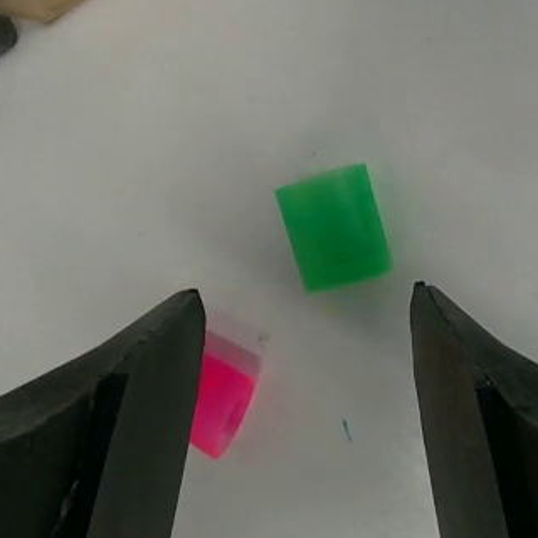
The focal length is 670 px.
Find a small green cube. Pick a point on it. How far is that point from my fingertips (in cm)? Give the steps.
Where the fingertips would meet: pixel (305, 303), depth: about 14.9 cm
Small green cube: pixel (332, 219), depth: about 17.9 cm
Ahead = object depth - fingertip depth = 17.9 - 14.9 = 3.0 cm
Right of the fingertips: about 0.6 cm
Down from the fingertips: about -1.9 cm
Straight-line distance = sqrt(ahead^2 + right^2 + down^2) = sqrt(3.0^2 + 0.6^2 + (-1.9)^2) = 3.6 cm
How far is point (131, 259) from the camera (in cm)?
21.0
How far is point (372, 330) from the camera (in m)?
0.188
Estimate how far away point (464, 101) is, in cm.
17.6
